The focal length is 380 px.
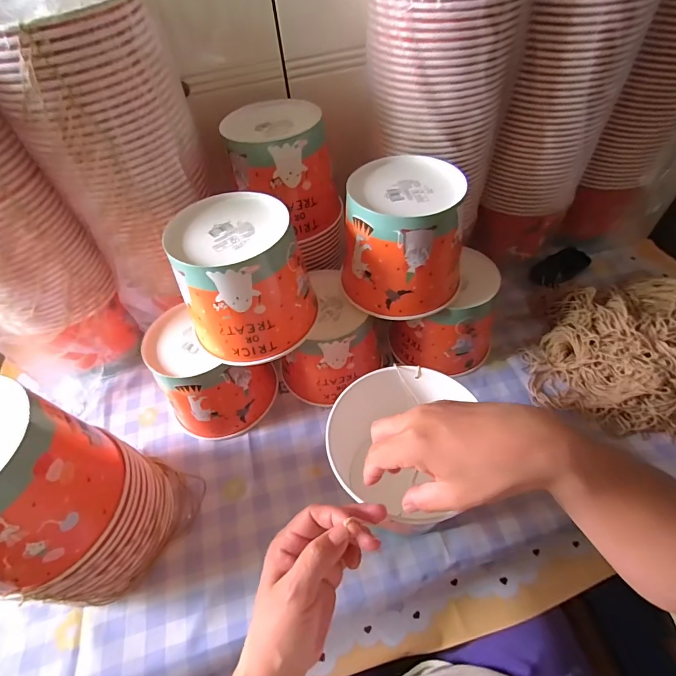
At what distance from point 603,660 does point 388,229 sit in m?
0.768

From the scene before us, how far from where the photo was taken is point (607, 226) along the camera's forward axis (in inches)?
28.15

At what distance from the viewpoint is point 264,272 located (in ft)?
1.297

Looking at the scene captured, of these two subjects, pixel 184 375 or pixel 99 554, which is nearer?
pixel 99 554

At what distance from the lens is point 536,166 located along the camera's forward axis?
53.6cm

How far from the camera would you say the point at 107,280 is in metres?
0.531

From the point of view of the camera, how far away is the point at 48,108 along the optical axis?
13.39 inches

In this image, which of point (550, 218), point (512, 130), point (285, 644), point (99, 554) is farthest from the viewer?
point (550, 218)

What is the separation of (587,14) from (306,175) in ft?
1.129

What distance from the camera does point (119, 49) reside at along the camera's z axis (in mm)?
340

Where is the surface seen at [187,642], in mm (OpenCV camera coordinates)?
(-157, 318, 393)

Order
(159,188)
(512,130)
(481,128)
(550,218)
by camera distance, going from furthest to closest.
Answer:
(550,218), (512,130), (481,128), (159,188)

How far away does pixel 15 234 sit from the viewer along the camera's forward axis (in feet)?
1.368

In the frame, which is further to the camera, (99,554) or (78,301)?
(78,301)

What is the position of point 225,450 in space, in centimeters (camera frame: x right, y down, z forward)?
(-15.6, 15.6, 52.4)

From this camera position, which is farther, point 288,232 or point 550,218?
point 550,218

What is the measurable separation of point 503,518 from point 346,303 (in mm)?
325

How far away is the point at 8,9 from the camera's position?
29.5 centimetres

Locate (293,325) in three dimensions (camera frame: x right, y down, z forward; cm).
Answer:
(-5.3, -1.5, 43.9)

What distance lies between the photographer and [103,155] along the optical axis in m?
0.379

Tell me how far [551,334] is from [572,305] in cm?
5.2

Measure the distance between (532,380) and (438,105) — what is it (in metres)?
0.393

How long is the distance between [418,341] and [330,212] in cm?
22.4
